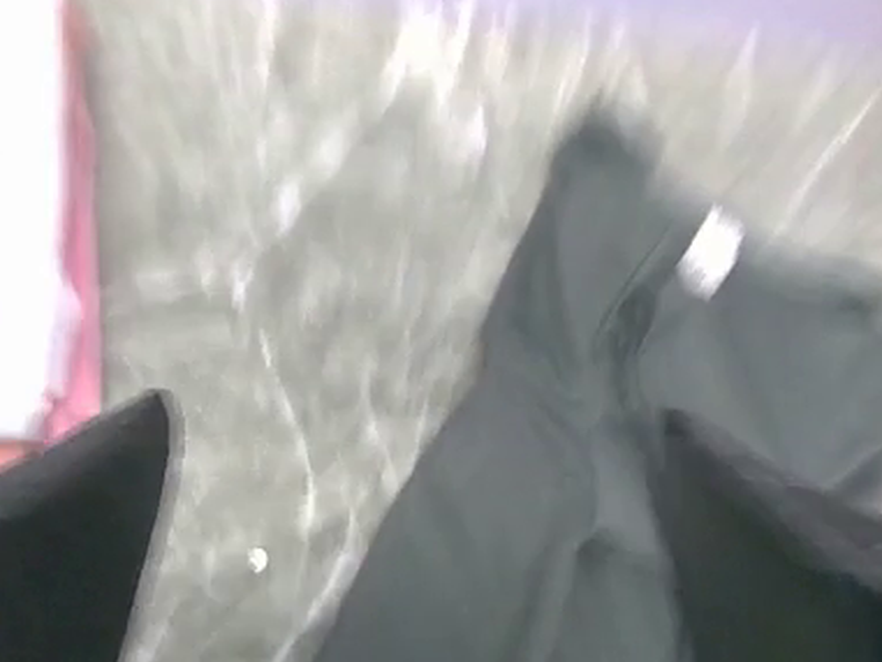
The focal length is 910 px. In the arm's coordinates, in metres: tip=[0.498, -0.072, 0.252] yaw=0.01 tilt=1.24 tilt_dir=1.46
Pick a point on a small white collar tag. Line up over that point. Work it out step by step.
Small white collar tag: pixel (711, 253)
Spot straight below the gripper: (230, 544)
Gap right in the image ≈ 0.238 m
Gap up in the image ≈ 0.162 m
Image right, in the arm's axes = (cos(yaw), sin(yaw)) = (cos(0.01), sin(0.01)) = (1.000, 0.010)
Image up, in the arm's axes = (-sin(yaw), cos(yaw)) = (-0.010, 1.000)
Move = gap right × image right + gap up × image up = 0.238 × (1.000, 0.010) + 0.162 × (-0.010, 1.000) = (0.236, 0.164) m
New position = tip + move = (0.498, -0.072) + (0.236, 0.164) = (0.734, 0.092) m
Distance to move = √(0.236² + 0.164²) = 0.287 m
Lined up before the move (within 0.02 m)? 0.287 ≥ 0.02, so no
